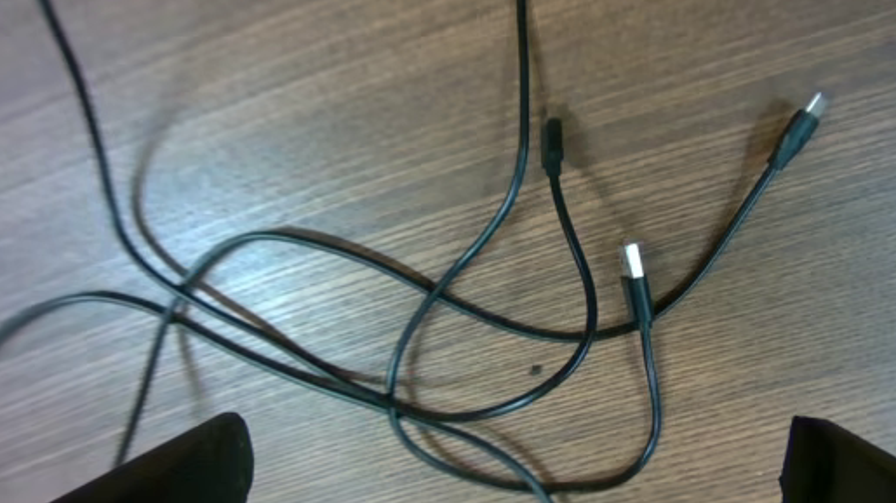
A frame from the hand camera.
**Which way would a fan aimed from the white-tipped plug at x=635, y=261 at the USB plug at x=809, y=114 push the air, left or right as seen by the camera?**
right

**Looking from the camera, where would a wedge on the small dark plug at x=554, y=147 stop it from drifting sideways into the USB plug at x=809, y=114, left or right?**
right

